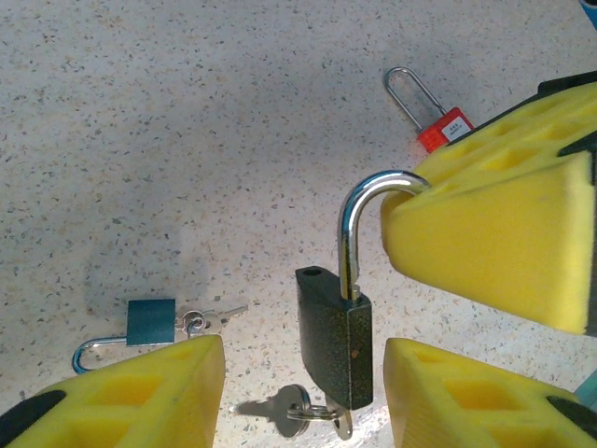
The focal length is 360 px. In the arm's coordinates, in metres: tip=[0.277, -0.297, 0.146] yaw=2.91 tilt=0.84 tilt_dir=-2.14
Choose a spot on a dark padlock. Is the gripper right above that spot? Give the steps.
Dark padlock: pixel (336, 336)
Going straight down, the gripper lands at: (224, 346)
Gap right in the image ~ 0.007 m
Gap up in the image ~ 0.005 m
Image right, in the arm's axes = (cos(yaw), sin(yaw)) = (cos(2.91), sin(2.91)) = (-0.973, 0.230)
Image up, in the arm's axes = (-sin(yaw), cos(yaw)) = (-0.230, -0.973)
Move = gap right * image right + gap up * image up = 0.007 * (-0.973, 0.230) + 0.005 * (-0.230, -0.973) = (-0.008, -0.003) m
Target = tip + move = (0.277, -0.297) + (-0.008, -0.003) = (0.269, -0.300) m
Length of the move = sqrt((-0.008)**2 + (-0.003)**2) = 0.009 m
Lined up (within 0.02 m)? 0.009 < 0.02, so yes
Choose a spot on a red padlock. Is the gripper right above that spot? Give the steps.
Red padlock: pixel (438, 130)
Going straight down, the gripper lands at: (224, 346)
Gap right in the image ~ 0.153 m
Gap up in the image ~ 0.163 m
Image right, in the arm's axes = (cos(yaw), sin(yaw)) = (cos(2.91), sin(2.91)) = (-0.973, 0.230)
Image up, in the arm's axes = (-sin(yaw), cos(yaw)) = (-0.230, -0.973)
Move = gap right * image right + gap up * image up = 0.153 * (-0.973, 0.230) + 0.163 * (-0.230, -0.973) = (-0.186, -0.123) m
Target = tip + move = (0.277, -0.297) + (-0.186, -0.123) = (0.091, -0.420) m
Length of the move = sqrt((-0.186)**2 + (-0.123)**2) = 0.223 m
Lined up (within 0.02 m)? 0.223 >= 0.02, so no
